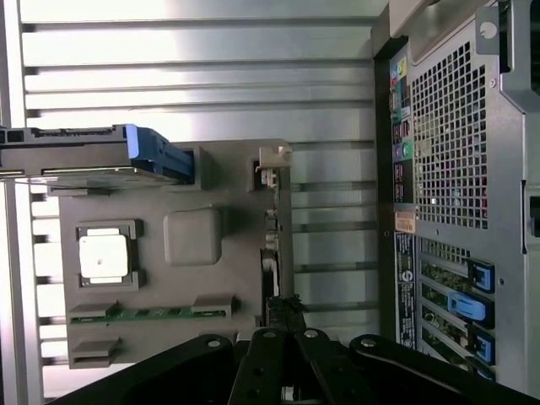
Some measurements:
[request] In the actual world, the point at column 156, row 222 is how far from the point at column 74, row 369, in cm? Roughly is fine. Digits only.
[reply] 15
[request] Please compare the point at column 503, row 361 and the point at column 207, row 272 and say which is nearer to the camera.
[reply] point at column 503, row 361
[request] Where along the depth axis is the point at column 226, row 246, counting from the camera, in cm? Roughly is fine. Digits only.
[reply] 32
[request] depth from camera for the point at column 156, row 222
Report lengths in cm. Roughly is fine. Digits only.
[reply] 31
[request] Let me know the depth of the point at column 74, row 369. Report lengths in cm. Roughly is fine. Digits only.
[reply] 29
